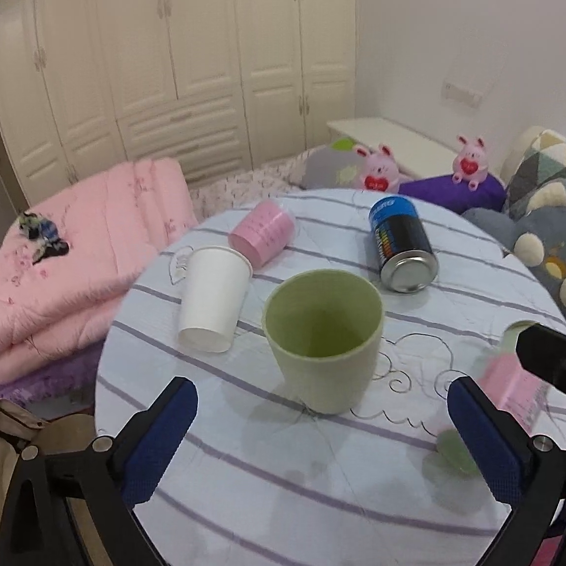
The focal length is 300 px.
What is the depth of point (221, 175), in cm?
181.7
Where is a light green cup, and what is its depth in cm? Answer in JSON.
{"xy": [324, 335], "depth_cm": 24.9}
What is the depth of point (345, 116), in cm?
190.0
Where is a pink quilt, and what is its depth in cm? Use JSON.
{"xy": [71, 274], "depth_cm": 60.1}
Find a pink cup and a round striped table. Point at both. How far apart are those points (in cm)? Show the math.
Pink cup: pixel (263, 234), depth ≈ 33.8 cm
Round striped table: pixel (277, 509), depth ≈ 18.1 cm
Offset across the image ≈ 23.0 cm
Depth offset = 33.8 - 18.1 = 15.7 cm
Straight-line distance = sqrt(offset across the image^2 + depth offset^2) = sqrt(23.0^2 + 15.7^2) = 27.8 cm
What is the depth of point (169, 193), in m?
1.004
